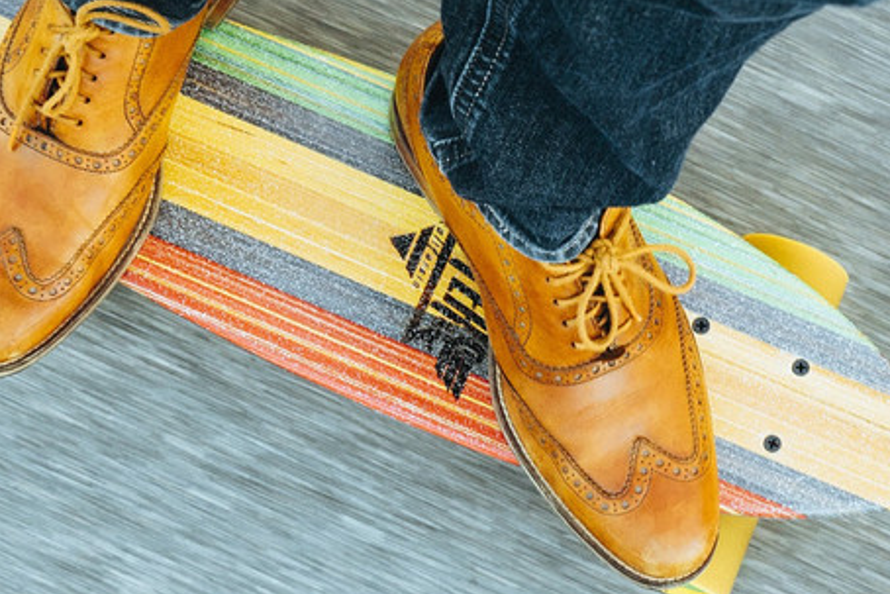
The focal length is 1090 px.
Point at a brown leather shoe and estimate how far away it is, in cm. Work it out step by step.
Location: (589, 373)
Endpoints: (412, 48), (698, 569)
Size in the image = sqrt((698 - 412)**2 + (569 - 48)**2) = 594 px
Physical size ~ 29.9 cm
Distance = focal length * physical size / size in the image = 1090 * 29.9 / 594 = 54.9 cm
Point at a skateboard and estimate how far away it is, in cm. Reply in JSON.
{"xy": [385, 263], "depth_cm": 60.3}
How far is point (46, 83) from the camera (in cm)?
53.6
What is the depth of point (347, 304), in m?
0.60
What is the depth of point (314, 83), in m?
0.63
